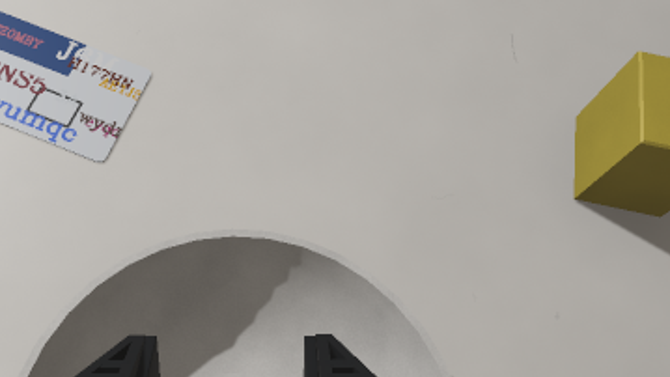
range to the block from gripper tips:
22.7cm.
